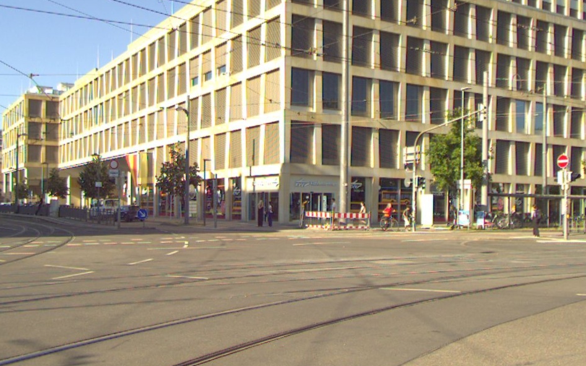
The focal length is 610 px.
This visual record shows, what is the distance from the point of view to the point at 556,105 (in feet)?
204

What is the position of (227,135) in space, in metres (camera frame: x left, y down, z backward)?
(5.58, -3.80, -50.76)

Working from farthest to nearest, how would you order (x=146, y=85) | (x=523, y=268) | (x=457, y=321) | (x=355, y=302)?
(x=146, y=85), (x=523, y=268), (x=355, y=302), (x=457, y=321)

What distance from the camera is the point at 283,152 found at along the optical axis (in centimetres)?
4405

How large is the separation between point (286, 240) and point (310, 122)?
24.9m

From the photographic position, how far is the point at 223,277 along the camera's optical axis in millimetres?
11208

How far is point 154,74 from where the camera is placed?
64717 mm

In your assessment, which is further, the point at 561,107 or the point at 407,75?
the point at 561,107

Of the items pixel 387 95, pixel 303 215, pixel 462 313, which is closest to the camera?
pixel 462 313

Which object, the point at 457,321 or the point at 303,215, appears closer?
the point at 457,321

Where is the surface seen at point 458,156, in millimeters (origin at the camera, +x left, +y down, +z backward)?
(-10451, -1639, -40349)

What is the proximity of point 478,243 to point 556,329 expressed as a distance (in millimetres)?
15200

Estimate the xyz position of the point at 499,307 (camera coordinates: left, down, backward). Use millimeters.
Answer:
(-2829, 1665, -8780)

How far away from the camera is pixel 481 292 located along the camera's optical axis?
10.1m

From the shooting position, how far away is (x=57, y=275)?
35.2ft

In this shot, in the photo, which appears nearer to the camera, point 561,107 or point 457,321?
point 457,321

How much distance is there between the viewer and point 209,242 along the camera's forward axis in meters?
19.3

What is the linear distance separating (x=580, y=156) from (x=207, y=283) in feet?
178

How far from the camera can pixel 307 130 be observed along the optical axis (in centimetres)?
4542

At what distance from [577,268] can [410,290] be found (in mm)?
6520

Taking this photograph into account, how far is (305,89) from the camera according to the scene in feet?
149

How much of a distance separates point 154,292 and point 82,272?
9.21 feet

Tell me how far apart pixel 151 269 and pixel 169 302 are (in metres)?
3.96
